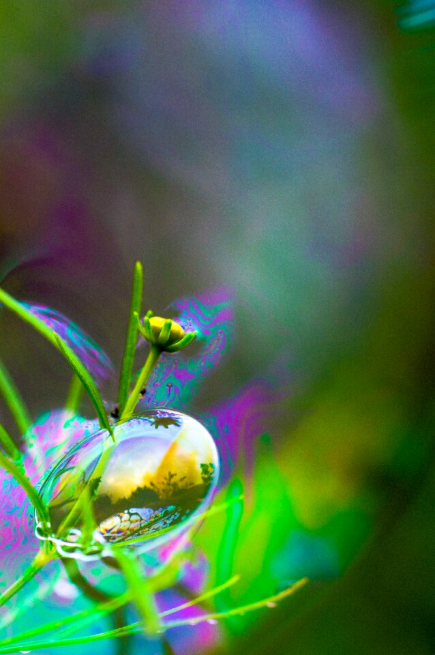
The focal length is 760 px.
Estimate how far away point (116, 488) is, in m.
0.101
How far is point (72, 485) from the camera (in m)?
0.103
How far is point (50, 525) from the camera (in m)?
0.103
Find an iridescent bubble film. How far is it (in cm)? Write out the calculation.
Pixel: (135, 479)
Edges: (50, 510), (215, 449)
Size in the image = sqrt((215 - 50)**2 + (510 - 449)**2) = 176 px
True size ~ 2.4 cm
Depth = focal length * true size / size in the image = 760 * 2.4 / 176 = 10.4 cm
